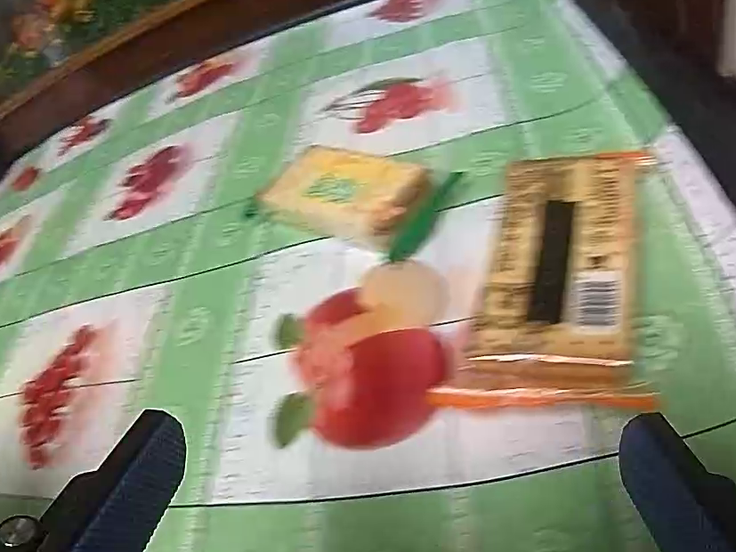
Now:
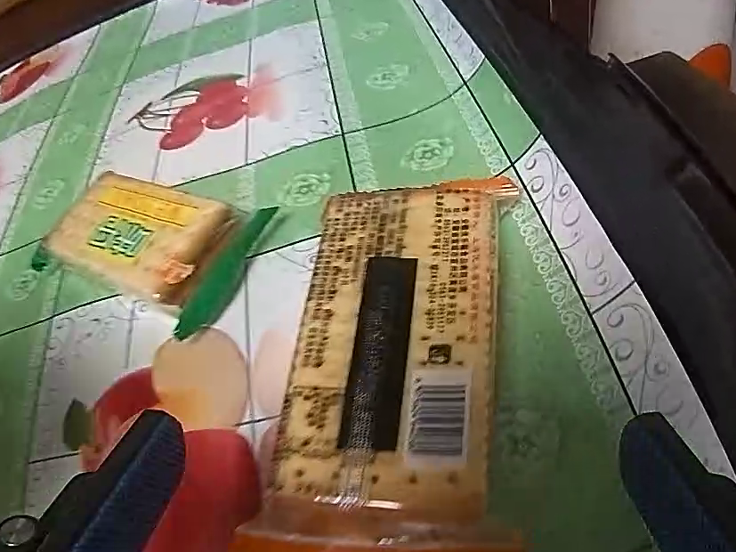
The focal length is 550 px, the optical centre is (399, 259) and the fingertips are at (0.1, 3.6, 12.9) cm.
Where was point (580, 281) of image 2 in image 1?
[702, 225]
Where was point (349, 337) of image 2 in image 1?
[530, 252]
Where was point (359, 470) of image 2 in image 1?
[538, 336]
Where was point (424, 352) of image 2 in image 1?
[586, 261]
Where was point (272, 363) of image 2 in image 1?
[461, 283]
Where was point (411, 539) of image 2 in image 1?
[574, 392]
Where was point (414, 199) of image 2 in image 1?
[576, 163]
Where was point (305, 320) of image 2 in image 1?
[496, 242]
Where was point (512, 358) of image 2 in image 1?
[649, 277]
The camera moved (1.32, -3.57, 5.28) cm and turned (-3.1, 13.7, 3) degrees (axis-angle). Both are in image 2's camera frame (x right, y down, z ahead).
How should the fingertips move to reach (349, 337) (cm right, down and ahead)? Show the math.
Match in image 1: (530, 252)
Lens distortion: small
Without the rotation = (530, 252) rotated by (3.1, -13.7, -3) degrees = (395, 219)
Parallax in y = 219 - 337 = -118 px
Pixels from centre = 219 - 259 = -40 px
Depth = (focal length * move down - pixels from centre * move ahead) / parallax = (550 * (-3.57) - (-40) * 5.28) / (-118) = (-1963.5 - (-211.2)) / (-118) = -1752.3 / (-118) = 14.8 cm
Right of the camera = (x - centre x) * depth / focal length = (349 - 399) * 14.8 / 550 = -1.3 cm
Down from the camera = (y - centre y) * depth / focal length = (337 - 259) * 14.8 / 550 = 2.1 cm
Offset = (right, down, depth) - fingertips = (-1.3, 2.1, 14.8) - (0.1, 3.6, 12.9) = (-1.4, -1.5, 1.9) cm
Between the fingers? no
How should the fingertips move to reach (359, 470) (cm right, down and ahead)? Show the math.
Match in image 1: (538, 336)
Lens distortion: small
Without the rotation = (538, 336) rotated by (3.1, -13.7, -3) degrees = (406, 300)
Parallax in y = 300 - 470 = -170 px
Pixels from centre = 300 - 259 = 41 px
Depth = (focal length * move down - pixels from centre * move ahead) / parallax = (550 * (-3.57) - 41 * 5.28) / (-170) = (-1963.5 - 216.48) / (-170) = -2179.98 / (-170) = 12.8 cm
Right of the camera ≈ -1.0 cm
Down from the camera ≈ 5.2 cm
Offset = (right, down, depth) - fingertips = (-1.0, 5.2, 12.8) - (0.1, 3.6, 12.9) = (-1.1, 1.6, -0.1) cm
Between the fingers? maybe
